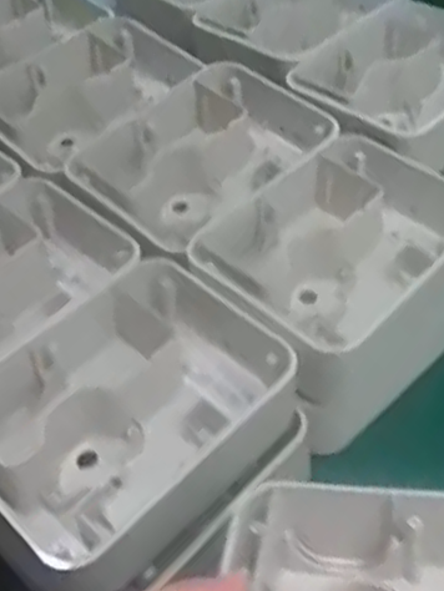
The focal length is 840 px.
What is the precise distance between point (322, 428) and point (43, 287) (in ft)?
0.527

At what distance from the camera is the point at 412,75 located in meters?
0.494

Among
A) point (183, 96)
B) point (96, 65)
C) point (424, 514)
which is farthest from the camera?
point (96, 65)

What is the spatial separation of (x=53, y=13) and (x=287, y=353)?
353mm

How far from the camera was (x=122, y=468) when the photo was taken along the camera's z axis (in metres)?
0.370

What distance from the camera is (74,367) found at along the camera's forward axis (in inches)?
15.64

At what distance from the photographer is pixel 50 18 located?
586mm

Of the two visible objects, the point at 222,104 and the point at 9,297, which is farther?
the point at 222,104

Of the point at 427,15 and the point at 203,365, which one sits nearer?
the point at 203,365

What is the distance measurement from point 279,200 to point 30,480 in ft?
0.616

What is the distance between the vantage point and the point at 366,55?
1.655ft

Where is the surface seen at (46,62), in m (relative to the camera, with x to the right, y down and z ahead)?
(-0.107, -0.143, 0.516)

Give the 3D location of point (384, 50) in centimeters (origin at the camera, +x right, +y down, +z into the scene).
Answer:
(10.2, -15.3, 50.9)

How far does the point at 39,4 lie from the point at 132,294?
0.277 meters

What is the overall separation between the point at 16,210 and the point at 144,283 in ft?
0.305

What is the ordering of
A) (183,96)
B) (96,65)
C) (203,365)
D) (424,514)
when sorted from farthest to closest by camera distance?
1. (96,65)
2. (183,96)
3. (203,365)
4. (424,514)

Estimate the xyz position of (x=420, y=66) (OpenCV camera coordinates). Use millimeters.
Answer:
(121, -139, 496)

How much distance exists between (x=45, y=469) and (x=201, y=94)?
0.237 m

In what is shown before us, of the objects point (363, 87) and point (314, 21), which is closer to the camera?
point (363, 87)

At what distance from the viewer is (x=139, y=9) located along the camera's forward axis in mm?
548

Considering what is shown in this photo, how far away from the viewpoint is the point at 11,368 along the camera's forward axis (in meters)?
0.370

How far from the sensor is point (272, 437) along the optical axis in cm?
37.4

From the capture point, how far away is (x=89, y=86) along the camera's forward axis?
1.685 feet
